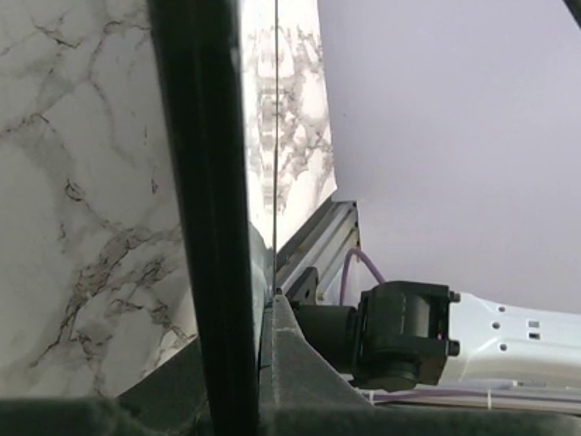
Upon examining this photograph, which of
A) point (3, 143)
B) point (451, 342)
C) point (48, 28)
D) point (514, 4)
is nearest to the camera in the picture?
point (3, 143)

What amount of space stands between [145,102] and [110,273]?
0.10 meters

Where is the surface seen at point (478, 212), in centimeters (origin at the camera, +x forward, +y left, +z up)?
(72.7, -24.6, 0.7)

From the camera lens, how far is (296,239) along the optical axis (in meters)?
0.58

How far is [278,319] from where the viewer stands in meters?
0.12

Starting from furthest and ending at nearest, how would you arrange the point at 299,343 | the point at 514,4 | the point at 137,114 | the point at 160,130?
the point at 514,4 > the point at 160,130 > the point at 137,114 > the point at 299,343

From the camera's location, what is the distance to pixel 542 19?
0.64 m

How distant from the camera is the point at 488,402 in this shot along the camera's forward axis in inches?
27.64

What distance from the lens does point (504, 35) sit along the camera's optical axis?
65.3cm

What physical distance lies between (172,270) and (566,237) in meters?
0.56

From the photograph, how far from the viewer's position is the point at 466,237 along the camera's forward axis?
743 millimetres

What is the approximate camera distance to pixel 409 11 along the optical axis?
67.3cm

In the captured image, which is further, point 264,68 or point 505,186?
point 505,186

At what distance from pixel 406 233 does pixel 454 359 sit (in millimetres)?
350

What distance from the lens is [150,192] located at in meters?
0.32

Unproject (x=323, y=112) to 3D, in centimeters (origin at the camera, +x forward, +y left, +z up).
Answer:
(67.8, -4.0, 12.8)

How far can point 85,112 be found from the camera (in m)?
0.27

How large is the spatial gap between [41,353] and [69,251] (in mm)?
47

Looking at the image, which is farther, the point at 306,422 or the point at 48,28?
the point at 48,28

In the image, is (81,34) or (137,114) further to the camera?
(137,114)

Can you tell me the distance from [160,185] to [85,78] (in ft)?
0.26

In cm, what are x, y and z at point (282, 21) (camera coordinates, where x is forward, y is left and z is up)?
(54.3, 0.8, 19.0)

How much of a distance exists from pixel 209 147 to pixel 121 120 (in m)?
0.27
